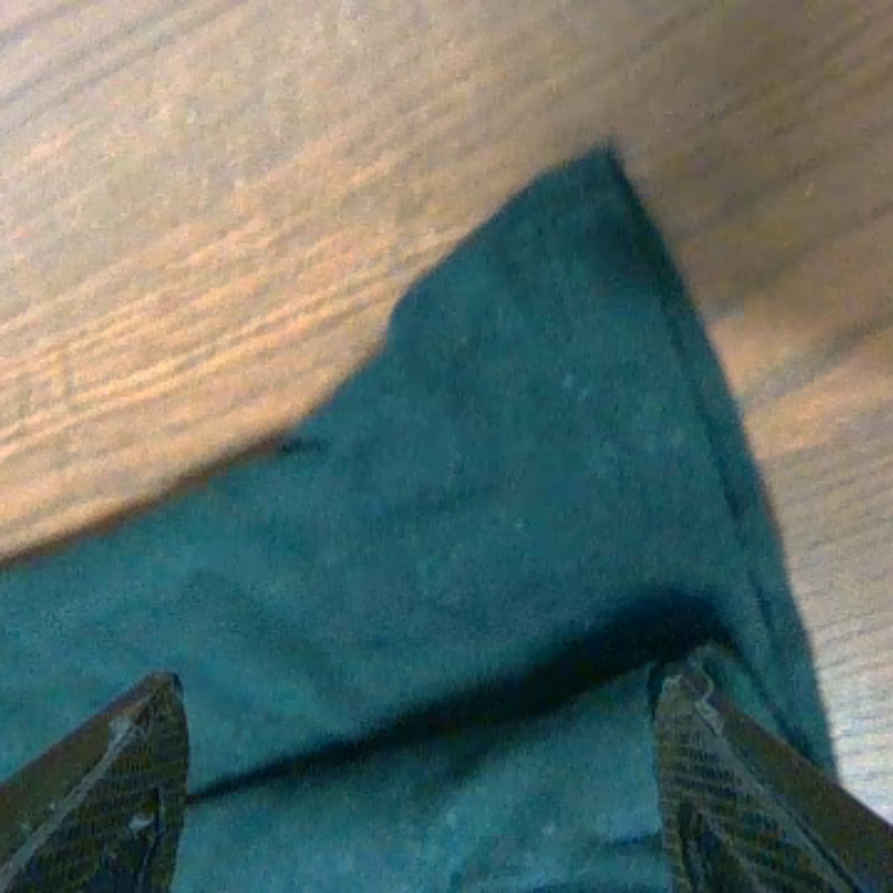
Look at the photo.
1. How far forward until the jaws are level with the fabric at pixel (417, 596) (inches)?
4.8 in.
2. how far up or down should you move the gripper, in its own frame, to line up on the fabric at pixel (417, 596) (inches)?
2.6 in down.
